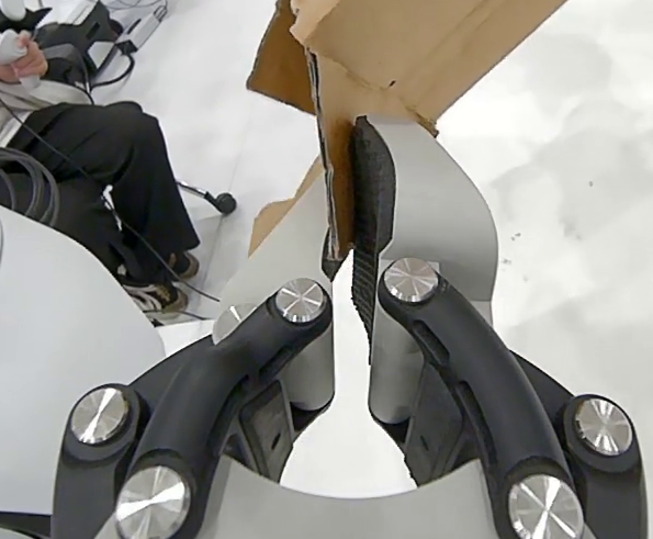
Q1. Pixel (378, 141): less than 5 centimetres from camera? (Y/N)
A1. N

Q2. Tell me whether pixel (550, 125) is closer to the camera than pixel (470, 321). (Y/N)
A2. N

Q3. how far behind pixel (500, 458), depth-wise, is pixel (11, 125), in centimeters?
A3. 91.4

